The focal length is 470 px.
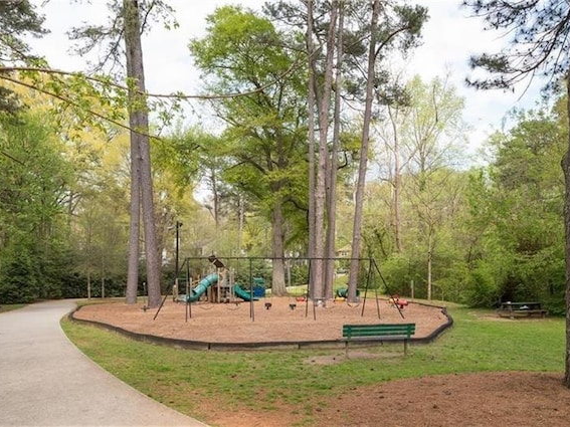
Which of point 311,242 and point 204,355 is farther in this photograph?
point 311,242

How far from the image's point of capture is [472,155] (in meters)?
31.7

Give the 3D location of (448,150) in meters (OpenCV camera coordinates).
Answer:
(10.87, -4.20, 31.29)

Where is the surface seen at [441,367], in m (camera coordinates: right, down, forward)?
(2.53, 2.48, 7.61)

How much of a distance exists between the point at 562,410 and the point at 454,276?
17620 mm

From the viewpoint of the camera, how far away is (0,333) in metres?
11.6

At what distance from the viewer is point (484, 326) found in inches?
536

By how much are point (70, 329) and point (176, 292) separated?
8.50 m

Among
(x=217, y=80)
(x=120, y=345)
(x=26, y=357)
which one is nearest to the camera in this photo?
(x=26, y=357)

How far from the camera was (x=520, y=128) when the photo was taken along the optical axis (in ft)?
74.6

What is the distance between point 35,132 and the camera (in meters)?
22.3

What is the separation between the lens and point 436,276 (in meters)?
25.4

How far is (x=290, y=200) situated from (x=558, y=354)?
19151mm

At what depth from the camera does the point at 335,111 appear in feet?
69.0

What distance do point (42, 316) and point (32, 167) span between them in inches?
314

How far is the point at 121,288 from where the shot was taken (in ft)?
99.2

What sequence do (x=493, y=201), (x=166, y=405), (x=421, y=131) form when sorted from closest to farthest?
(x=166, y=405)
(x=493, y=201)
(x=421, y=131)

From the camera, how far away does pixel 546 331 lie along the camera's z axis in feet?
40.9

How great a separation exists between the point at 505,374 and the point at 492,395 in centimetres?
125

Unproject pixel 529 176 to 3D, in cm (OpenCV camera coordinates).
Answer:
(942, -144, 1819)

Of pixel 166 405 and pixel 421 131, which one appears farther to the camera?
pixel 421 131

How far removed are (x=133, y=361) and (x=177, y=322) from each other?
5.70 metres
